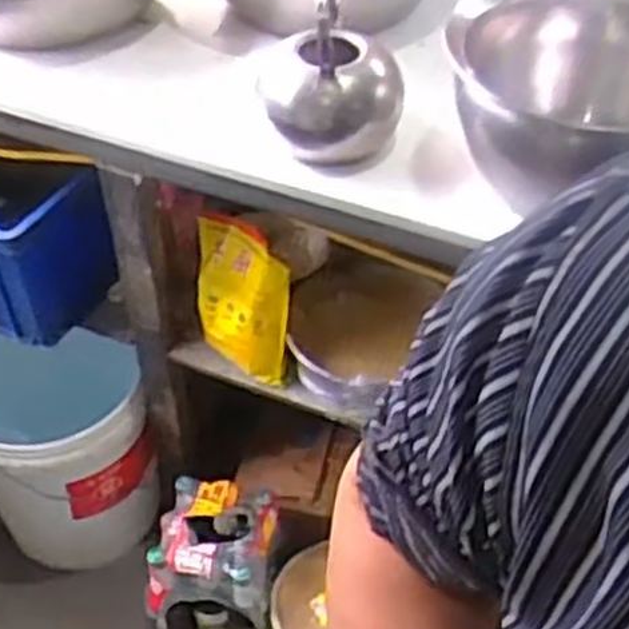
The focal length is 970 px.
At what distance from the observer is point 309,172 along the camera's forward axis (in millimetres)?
1079

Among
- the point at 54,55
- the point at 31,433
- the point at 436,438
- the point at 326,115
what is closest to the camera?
the point at 436,438

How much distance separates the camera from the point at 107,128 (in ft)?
3.90

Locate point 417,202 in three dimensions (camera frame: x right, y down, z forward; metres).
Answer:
(0.117, -0.127, 1.096)

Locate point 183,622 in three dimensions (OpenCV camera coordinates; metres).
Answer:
(-0.203, 0.478, 1.502)

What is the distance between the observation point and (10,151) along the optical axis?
4.561 ft

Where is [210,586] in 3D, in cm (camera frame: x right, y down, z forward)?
(-15.4, 40.2, 143.2)

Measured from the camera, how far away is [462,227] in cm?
107.8

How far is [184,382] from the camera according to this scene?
1.50m

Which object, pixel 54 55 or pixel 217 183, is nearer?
pixel 217 183

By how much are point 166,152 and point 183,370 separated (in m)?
0.44

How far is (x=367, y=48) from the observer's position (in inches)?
41.72

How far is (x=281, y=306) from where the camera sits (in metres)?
1.29

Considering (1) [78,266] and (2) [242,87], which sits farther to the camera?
(1) [78,266]

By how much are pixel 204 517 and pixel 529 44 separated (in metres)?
0.83

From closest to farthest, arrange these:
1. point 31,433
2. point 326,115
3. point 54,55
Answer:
point 326,115 → point 54,55 → point 31,433

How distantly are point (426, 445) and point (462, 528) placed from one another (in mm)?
43

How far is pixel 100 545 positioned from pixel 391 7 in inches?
39.21

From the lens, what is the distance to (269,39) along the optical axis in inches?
51.09

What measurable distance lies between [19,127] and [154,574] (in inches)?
25.91

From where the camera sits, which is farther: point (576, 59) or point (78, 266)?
point (78, 266)

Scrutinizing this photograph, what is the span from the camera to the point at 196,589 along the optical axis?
1.44m

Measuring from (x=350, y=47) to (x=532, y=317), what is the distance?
833mm
